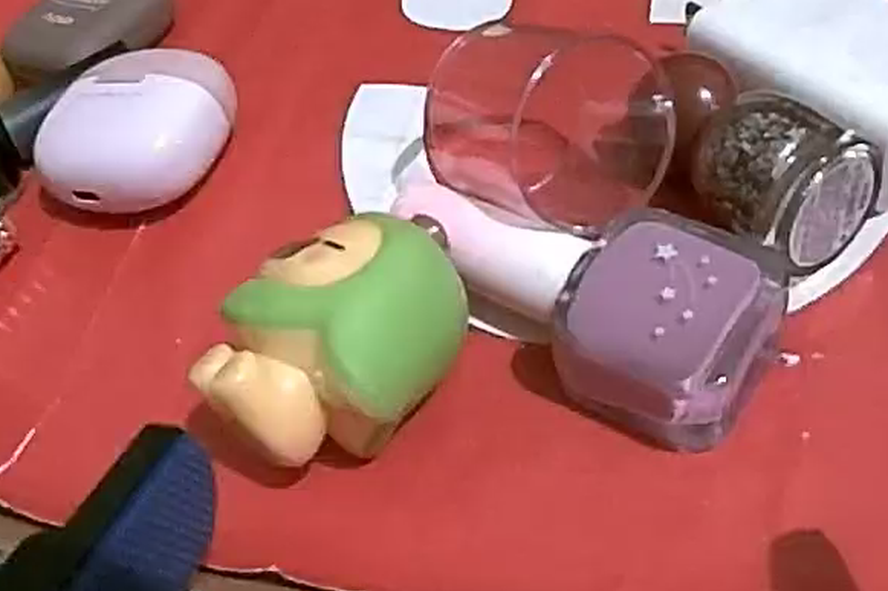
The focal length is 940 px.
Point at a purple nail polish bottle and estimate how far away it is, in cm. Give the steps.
Position in the image: (671, 332)
Edge pixels: (615, 422), (712, 233)
Span in pixels = sqrt((712 - 615)^2 + (422 - 233)^2) = 212 px
Actual span ≈ 3.7 cm
Depth = focal length * actual span / span in pixels = 940 * 3.7 / 212 = 16.4 cm
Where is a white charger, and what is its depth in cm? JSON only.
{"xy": [847, 64], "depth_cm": 19.2}
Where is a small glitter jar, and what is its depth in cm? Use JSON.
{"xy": [786, 164], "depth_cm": 17.4}
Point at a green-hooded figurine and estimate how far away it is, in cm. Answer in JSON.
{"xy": [335, 332], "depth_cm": 14.1}
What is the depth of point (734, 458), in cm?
15.7
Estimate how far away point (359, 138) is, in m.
0.224
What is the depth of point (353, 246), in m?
0.152
